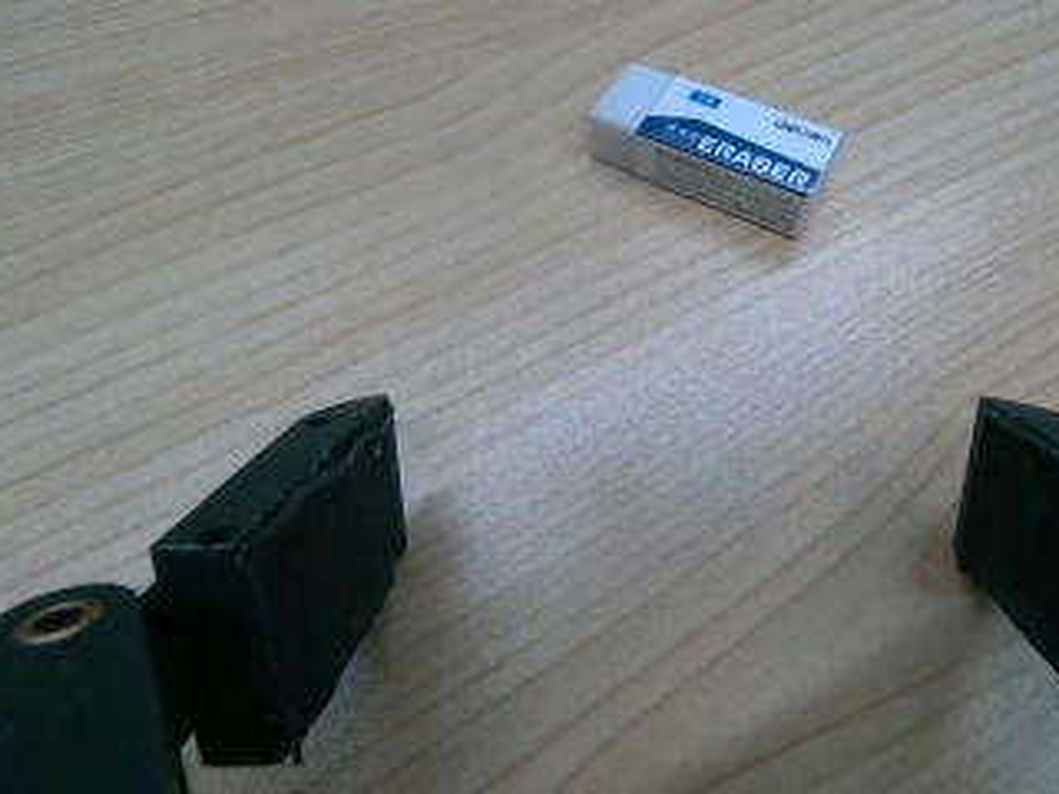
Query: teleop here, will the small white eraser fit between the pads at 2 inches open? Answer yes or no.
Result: yes
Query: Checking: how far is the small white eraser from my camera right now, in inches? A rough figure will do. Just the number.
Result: 5
